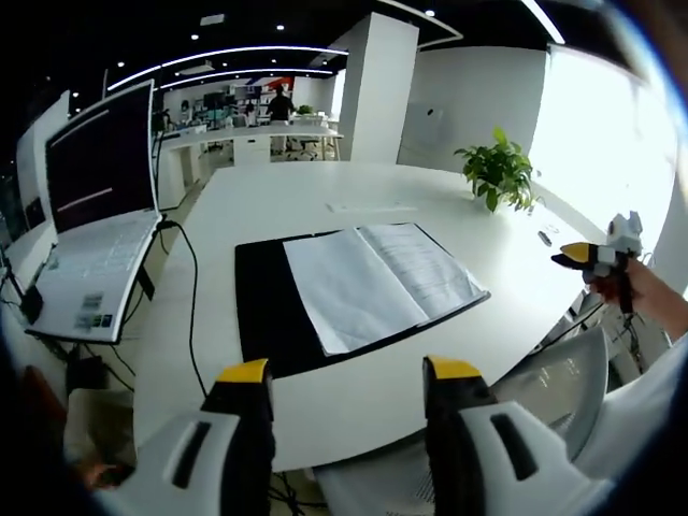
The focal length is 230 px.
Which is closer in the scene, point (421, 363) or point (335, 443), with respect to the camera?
point (335, 443)

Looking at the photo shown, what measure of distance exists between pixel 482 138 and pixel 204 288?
3111 millimetres

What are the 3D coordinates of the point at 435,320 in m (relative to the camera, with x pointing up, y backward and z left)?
(-0.111, -0.366, -0.156)

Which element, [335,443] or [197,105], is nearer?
[335,443]

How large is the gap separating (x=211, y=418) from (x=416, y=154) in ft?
12.841

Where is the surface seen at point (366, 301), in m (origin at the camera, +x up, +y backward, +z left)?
(-0.075, -0.382, -0.033)

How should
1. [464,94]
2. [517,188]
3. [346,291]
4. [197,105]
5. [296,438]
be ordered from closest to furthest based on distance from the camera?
1. [296,438]
2. [346,291]
3. [517,188]
4. [464,94]
5. [197,105]

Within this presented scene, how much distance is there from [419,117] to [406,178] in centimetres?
286.7

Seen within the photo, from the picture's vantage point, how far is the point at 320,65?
4881 mm

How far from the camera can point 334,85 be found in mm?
5304

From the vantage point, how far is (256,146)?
2048 millimetres

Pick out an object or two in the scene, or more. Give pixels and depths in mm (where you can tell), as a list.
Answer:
- potted plant (497,173): 741 mm
- open laptop (91,230)
- black folder (263,306): 353 mm

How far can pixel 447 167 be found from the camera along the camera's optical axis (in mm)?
2838

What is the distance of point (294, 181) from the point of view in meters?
0.842

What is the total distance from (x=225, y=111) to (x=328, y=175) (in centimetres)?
539.4

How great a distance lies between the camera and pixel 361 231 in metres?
0.553

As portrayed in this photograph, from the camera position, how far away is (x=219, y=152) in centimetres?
436.0

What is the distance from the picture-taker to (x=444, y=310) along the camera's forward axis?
37.2 cm
